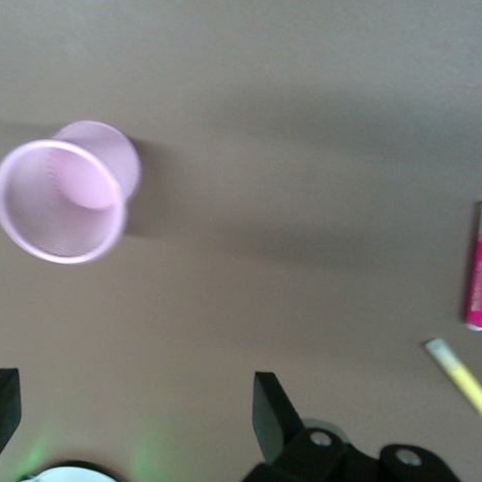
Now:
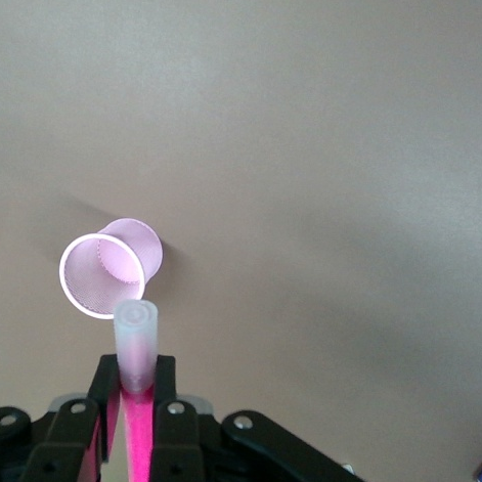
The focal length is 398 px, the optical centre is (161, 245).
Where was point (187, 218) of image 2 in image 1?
[153, 94]
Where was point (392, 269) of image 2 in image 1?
[454, 68]
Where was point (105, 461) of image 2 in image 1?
on the gripper
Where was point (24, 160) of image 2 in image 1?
out of view
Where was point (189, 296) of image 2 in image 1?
[189, 200]
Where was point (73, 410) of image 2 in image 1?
on the gripper
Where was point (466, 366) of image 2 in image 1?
out of view
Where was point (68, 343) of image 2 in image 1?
[61, 308]
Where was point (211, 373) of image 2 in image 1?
[244, 287]
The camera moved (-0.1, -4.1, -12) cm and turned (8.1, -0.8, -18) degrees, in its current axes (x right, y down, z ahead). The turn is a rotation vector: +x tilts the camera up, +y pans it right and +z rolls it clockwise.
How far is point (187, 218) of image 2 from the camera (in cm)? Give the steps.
In image 1: (153, 94)
Lens distortion: small
With the camera's turn undone = (153, 94) rotated by (-8.1, 0.8, 18) degrees = (195, 160)
Disparity in y = 160 - 218 = -58 px
Pixels from centre = 160 - 245 = -85 px
Depth = (focal length * move down - pixels from centre * move ahead) / disparity = (398 * (-4.1) - (-85) * (-12)) / (-58) = (-1631.8 - 1020) / (-58) = -2651.8 / (-58) = 45.7 cm
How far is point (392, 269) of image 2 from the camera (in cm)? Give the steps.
In image 1: (454, 68)
Lens distortion: small
With the camera's turn undone = (454, 68) rotated by (-8.1, 0.8, 18) degrees = (483, 225)
Disparity in x = 483 - 392 = 91 px
Pixels from centre = 483 - 161 = 322 px
Depth = (focal length * move right - pixels from centre * move ahead) / disparity = (398 * (-0.1) - 322 * (-12)) / 91 = (-39.8 - (-3864)) / 91 = 3824.2 / 91 = 42.0 cm
